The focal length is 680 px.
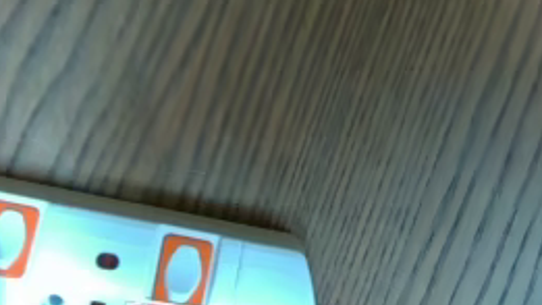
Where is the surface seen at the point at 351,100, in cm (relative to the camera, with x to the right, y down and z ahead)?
(2.8, -1.8, 23.2)

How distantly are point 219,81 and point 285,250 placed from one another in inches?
2.35

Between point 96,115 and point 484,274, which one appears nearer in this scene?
point 96,115

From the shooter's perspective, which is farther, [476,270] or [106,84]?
[476,270]

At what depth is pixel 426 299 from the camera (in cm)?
24.8

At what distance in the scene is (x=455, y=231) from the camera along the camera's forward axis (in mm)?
245

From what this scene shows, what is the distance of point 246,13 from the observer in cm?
22.3

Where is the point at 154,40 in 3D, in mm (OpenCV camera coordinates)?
(-39, -37, 222)

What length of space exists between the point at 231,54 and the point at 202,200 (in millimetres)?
51

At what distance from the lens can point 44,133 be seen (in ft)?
0.73

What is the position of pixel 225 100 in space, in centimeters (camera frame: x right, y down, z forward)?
(-1.5, -1.8, 22.8)

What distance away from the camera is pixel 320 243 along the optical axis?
240mm

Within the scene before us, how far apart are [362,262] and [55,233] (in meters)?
0.11

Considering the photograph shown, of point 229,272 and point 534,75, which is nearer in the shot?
point 229,272

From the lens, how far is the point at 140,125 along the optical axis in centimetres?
22.6

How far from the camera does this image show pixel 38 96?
0.726 feet

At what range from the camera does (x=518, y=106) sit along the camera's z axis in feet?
0.78

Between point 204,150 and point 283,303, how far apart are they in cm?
5.7

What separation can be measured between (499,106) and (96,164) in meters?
0.14

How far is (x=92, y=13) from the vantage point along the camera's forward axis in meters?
0.22

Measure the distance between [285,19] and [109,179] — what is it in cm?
8.0
